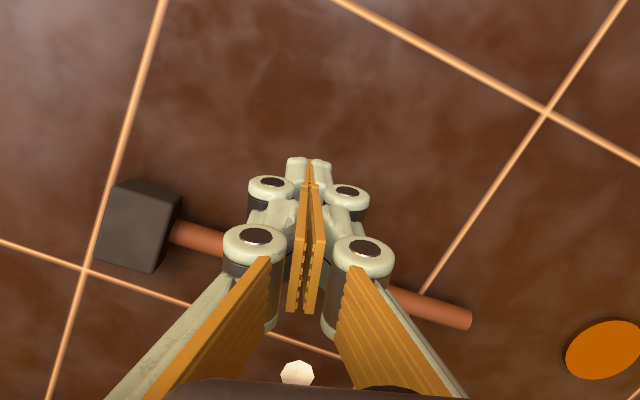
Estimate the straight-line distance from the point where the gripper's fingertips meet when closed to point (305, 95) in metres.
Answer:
0.08

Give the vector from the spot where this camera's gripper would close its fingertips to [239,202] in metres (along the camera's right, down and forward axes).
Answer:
(-0.051, 0.002, 0.078)

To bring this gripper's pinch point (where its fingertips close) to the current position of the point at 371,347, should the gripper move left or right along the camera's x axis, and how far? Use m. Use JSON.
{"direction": "right", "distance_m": 0.022}

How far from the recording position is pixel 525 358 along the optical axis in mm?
352

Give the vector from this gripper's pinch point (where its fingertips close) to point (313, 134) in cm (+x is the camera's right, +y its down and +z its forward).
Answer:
(0.3, -4.4, 6.0)

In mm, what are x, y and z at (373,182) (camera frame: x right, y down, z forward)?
(38, -13, 280)

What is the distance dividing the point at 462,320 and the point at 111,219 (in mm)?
266

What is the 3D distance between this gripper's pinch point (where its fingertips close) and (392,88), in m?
0.10

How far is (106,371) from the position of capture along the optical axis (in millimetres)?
343

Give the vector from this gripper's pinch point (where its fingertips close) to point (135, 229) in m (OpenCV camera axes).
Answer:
(-0.111, 0.019, 0.046)

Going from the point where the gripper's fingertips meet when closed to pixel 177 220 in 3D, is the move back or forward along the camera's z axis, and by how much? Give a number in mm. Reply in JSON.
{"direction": "forward", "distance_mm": 72}

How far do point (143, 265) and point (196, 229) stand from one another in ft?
0.14

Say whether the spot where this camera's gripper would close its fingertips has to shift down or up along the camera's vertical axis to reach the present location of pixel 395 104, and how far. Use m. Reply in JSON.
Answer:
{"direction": "up", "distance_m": 0.063}

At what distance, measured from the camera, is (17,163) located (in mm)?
266

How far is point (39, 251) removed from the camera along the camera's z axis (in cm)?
29.4

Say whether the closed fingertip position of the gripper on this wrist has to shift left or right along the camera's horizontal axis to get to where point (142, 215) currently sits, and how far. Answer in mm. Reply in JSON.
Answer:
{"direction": "left", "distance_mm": 106}

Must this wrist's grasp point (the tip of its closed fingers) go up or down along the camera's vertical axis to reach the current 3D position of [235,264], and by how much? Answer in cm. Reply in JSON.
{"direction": "down", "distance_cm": 2.0}

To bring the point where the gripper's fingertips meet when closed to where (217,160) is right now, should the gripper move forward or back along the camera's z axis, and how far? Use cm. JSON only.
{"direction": "forward", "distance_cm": 6.5}

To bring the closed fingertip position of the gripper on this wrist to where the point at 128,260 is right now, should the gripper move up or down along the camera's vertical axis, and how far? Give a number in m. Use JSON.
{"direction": "down", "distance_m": 0.039}
